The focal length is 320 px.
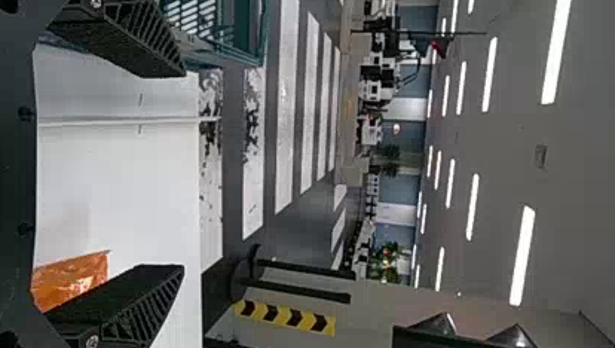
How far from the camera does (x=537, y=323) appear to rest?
2.45 m

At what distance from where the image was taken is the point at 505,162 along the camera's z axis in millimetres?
4558

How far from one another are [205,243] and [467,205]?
19.284 feet

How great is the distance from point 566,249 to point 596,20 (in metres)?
2.00

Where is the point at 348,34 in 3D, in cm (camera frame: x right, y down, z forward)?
(77.5, -264.3, 608.2)

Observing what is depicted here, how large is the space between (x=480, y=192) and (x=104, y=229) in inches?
244.70

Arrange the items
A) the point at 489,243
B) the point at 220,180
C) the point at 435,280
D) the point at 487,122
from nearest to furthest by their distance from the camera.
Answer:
the point at 220,180
the point at 489,243
the point at 487,122
the point at 435,280

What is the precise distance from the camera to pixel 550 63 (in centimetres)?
340.9

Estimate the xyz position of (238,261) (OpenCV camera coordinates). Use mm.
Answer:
(-546, 688, 2550)

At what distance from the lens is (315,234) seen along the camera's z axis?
534.0 cm

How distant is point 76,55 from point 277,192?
2962 mm

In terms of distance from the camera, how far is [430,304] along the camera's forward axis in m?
2.68

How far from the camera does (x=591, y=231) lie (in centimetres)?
255.3

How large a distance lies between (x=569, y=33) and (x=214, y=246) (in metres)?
3.82

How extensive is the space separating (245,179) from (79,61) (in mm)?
2207

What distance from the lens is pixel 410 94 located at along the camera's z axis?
46.247 ft

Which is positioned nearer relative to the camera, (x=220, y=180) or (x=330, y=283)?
(x=220, y=180)

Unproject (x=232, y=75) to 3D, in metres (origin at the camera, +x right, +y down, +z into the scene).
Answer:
(-0.511, -0.674, 2.182)

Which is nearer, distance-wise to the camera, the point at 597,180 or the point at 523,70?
the point at 597,180

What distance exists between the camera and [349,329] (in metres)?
2.33

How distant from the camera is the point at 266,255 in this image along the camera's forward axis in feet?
10.34

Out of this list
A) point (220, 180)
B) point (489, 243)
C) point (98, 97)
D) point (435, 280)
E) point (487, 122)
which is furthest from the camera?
point (435, 280)
